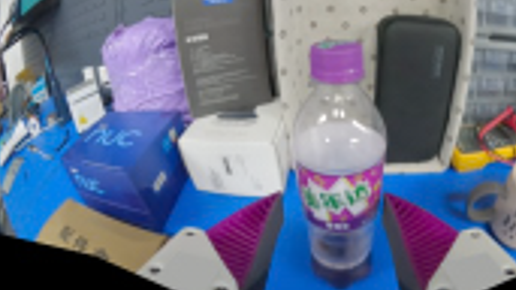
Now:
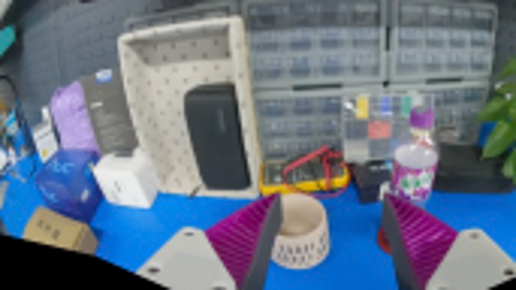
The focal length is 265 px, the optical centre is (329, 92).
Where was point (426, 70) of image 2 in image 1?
out of view
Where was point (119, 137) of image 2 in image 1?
[229, 90]
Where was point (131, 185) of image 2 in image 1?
[257, 162]
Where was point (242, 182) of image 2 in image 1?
[431, 151]
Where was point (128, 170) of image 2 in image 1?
[257, 138]
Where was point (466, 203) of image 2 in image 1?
out of view
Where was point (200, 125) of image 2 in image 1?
[405, 67]
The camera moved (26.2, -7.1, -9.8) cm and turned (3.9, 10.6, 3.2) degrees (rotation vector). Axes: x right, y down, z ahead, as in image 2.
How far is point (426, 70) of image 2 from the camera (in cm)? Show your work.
In image 1: out of view, so can't triangulate
Estimated depth ≈ 54.4 cm
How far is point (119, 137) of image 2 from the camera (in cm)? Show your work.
In image 1: (229, 90)
Lens distortion: too large to triangulate
Estimated depth ≈ 45.2 cm
